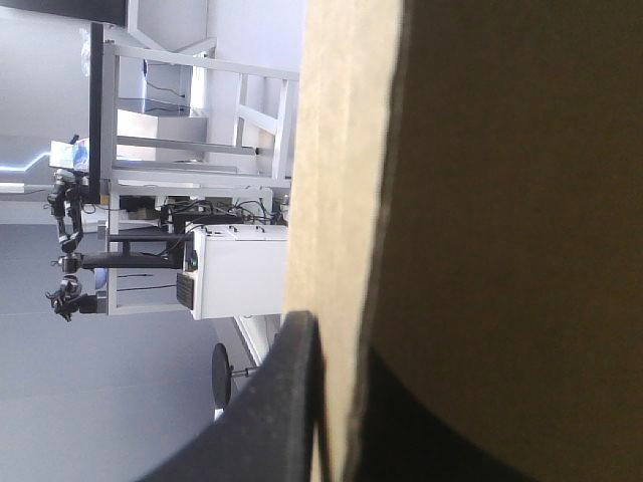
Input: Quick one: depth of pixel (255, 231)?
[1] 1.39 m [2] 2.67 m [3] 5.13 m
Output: 2
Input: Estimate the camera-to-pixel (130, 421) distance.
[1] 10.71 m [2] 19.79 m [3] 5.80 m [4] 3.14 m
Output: 4
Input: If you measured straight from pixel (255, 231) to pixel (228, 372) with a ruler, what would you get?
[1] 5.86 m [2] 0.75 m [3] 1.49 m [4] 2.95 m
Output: 2
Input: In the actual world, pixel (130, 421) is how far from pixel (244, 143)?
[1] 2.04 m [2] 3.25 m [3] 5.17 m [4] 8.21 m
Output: 1
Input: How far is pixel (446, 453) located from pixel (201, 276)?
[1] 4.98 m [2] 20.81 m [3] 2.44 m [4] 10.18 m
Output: 3
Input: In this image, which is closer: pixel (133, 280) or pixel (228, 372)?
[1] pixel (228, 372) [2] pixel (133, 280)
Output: 1
